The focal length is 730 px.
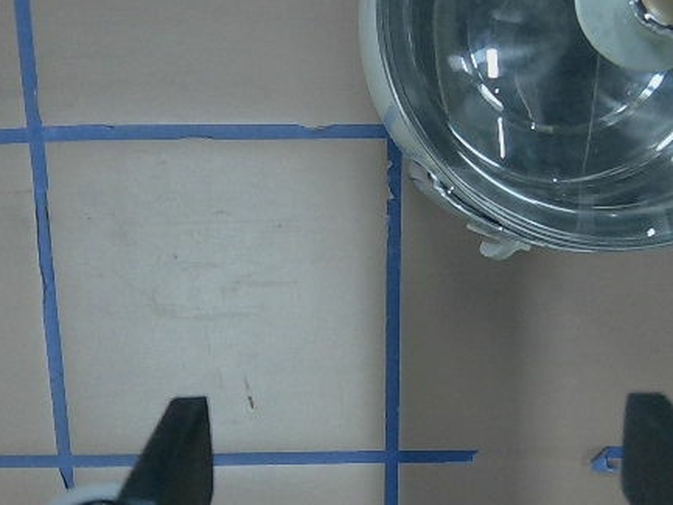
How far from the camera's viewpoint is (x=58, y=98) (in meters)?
0.485

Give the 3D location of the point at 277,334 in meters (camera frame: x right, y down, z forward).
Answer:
(-0.042, 0.058, 0.519)

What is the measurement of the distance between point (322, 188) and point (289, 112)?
5.5 centimetres

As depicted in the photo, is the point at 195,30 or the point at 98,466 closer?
the point at 195,30

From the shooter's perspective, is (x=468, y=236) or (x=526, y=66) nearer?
(x=526, y=66)

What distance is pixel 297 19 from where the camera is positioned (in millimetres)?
471

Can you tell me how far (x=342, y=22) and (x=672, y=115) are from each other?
0.211 m

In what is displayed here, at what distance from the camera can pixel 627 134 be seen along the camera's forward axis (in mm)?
398

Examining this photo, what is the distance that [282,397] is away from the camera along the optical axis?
52.9 cm

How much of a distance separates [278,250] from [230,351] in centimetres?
8.2

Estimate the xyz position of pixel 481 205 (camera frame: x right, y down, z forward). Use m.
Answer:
(0.072, -0.023, 0.357)

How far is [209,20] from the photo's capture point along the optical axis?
1.550 ft

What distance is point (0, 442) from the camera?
54.1 cm

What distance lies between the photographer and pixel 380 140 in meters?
0.487

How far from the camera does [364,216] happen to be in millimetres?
499

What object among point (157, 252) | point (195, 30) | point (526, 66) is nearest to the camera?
point (526, 66)

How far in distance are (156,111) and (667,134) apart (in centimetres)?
31.7

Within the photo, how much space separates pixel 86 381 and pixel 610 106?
396 millimetres

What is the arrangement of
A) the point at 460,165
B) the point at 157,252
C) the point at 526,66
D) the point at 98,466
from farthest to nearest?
the point at 98,466 > the point at 157,252 > the point at 526,66 > the point at 460,165

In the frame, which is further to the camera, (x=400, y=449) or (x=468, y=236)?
(x=400, y=449)

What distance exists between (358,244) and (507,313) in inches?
4.59

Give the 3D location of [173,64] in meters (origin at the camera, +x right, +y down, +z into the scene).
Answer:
(-0.107, -0.123, 0.479)

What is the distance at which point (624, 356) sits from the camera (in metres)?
0.516
